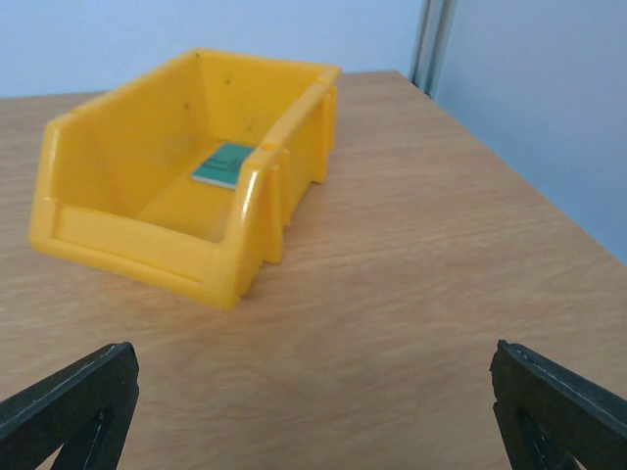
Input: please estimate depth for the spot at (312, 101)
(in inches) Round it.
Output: 9 in
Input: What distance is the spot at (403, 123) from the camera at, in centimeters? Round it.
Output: 38 cm
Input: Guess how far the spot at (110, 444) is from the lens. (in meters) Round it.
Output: 0.08 m
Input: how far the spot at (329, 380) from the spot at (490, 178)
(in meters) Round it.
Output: 0.22 m
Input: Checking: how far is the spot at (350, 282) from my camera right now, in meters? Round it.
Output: 0.22 m
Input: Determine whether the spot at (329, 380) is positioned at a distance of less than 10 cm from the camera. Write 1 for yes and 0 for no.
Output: 0
